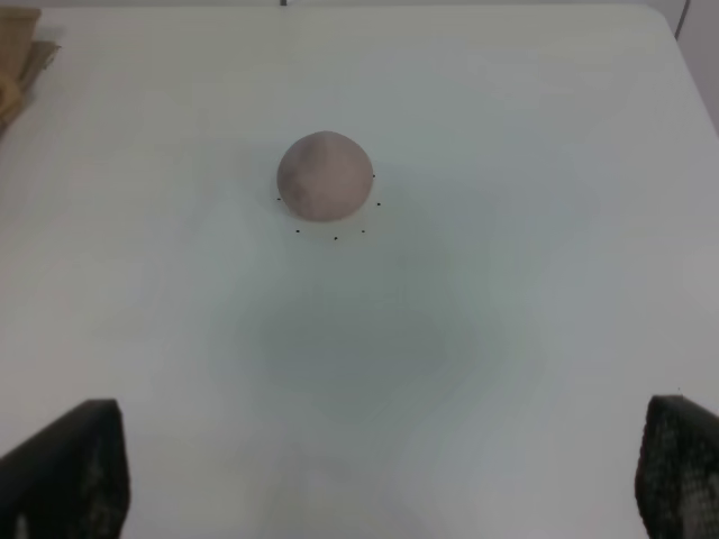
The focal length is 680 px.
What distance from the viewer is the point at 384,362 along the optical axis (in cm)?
42.9

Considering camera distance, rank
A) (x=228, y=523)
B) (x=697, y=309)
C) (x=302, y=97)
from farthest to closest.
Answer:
1. (x=302, y=97)
2. (x=697, y=309)
3. (x=228, y=523)

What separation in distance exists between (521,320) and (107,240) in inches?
11.54

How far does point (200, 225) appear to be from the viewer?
50.0 cm

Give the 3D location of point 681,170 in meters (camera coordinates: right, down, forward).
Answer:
(0.253, -0.080, 0.547)

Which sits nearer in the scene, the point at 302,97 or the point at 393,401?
the point at 393,401

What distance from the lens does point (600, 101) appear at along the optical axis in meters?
0.600

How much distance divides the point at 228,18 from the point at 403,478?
492mm

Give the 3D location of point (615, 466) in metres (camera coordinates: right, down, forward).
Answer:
(0.143, 0.111, 0.389)

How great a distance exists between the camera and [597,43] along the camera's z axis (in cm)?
65.7

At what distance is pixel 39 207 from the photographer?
0.508 metres

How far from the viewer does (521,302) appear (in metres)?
0.460

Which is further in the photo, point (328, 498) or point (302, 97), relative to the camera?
point (302, 97)

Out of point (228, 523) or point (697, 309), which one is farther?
point (697, 309)

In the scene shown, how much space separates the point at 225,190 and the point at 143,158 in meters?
0.076

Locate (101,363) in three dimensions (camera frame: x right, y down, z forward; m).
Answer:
(-0.160, 0.057, 0.424)

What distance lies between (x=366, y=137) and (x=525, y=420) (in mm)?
271

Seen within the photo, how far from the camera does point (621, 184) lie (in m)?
0.534

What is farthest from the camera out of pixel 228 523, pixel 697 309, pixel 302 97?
pixel 302 97

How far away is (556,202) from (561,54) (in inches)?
7.78

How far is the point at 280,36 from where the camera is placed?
65.8cm

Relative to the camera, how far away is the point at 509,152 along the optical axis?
0.556 m

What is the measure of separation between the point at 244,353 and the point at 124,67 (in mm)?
332
